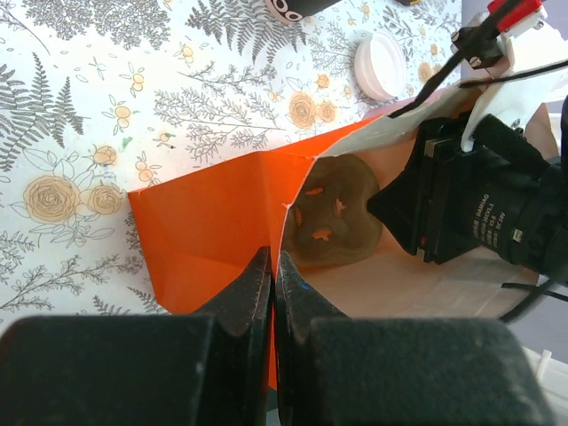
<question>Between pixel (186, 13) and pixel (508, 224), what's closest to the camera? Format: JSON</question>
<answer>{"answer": "pixel (508, 224)"}</answer>
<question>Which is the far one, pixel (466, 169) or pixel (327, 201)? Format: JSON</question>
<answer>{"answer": "pixel (327, 201)"}</answer>
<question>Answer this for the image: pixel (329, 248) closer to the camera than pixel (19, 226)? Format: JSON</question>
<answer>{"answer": false}</answer>
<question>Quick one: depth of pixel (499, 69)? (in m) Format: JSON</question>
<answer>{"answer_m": 0.182}</answer>
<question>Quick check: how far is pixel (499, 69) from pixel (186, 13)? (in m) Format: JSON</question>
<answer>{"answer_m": 0.299}</answer>
